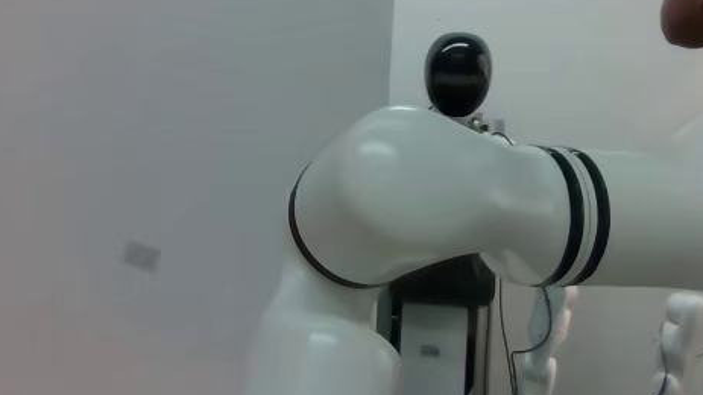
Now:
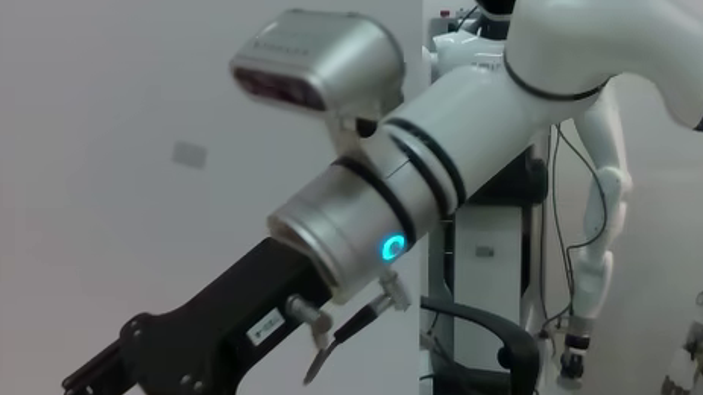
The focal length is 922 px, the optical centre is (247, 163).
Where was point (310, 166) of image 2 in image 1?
[265, 273]
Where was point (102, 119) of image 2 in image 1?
[53, 212]
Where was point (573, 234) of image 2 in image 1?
[518, 339]
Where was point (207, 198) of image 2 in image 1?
[157, 300]
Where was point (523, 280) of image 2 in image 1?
[466, 382]
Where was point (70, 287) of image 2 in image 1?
[5, 388]
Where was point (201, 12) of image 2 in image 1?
[163, 111]
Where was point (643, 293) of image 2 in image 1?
out of view
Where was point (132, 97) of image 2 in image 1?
[86, 192]
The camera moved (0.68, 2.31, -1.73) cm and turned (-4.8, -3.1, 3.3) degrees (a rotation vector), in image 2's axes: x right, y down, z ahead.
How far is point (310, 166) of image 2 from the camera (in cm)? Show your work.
Same point in image 1: (265, 273)
Lens distortion: small
Without the rotation = (265, 273) rotated by (4.8, 3.1, -3.3) degrees = (319, 193)
Disparity in y = 193 - 166 = 27 px
Pixels from centre = 193 - 163 = 30 px
Depth = (focal length * move down - pixels from centre * move ahead) / disparity = (922 * 2.31 - 30 * (-1.73)) / 27 = (2129.82 - (-51.9)) / 27 = 2181.72 / 27 = 80.8 cm
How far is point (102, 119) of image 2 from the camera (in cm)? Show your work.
Same point in image 1: (53, 212)
Lens distortion: small
Without the rotation = (53, 212) rotated by (4.8, 3.1, -3.3) degrees = (106, 144)
Disparity in y = 144 - 119 = 25 px
Pixels from centre = 144 - 163 = -19 px
Depth = (focal length * move down - pixels from centre * move ahead) / disparity = (922 * 2.31 - (-19) * (-1.73)) / 25 = (2129.82 - 32.87) / 25 = 2096.95 / 25 = 83.9 cm
